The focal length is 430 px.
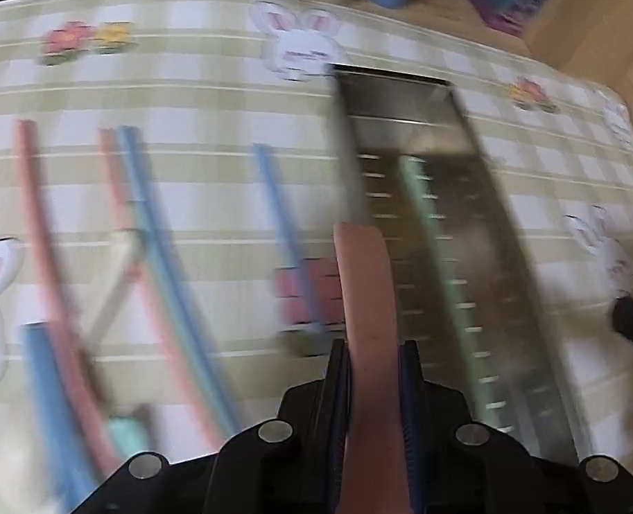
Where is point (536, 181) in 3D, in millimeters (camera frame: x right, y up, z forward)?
(184, 64, 322)

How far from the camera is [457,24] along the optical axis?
1.551 feet

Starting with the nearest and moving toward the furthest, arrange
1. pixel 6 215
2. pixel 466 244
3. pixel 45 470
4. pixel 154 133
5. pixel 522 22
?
pixel 45 470
pixel 6 215
pixel 154 133
pixel 466 244
pixel 522 22

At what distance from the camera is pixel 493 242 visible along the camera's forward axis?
24.6 centimetres

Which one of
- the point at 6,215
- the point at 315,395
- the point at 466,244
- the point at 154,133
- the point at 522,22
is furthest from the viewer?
the point at 522,22

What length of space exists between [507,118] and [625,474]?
1.202 ft

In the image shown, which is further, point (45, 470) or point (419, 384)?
point (45, 470)

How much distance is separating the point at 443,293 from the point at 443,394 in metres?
0.159

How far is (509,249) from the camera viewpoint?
232 mm

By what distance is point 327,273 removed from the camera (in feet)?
0.762

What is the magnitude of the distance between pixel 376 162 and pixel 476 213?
7.6 centimetres

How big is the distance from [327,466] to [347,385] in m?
0.032

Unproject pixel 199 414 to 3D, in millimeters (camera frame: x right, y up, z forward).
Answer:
(-55, -72, 181)

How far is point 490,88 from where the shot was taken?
374 millimetres

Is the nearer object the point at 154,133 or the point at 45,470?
the point at 45,470

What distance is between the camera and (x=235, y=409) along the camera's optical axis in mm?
187

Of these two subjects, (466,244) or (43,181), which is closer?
(43,181)

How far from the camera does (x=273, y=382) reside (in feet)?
0.649

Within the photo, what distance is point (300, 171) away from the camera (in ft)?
0.854

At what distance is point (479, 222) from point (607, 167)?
0.252m

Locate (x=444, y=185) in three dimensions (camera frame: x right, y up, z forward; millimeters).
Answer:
(90, 50, 287)

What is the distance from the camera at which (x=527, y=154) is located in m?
0.336

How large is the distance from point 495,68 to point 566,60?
0.146 metres
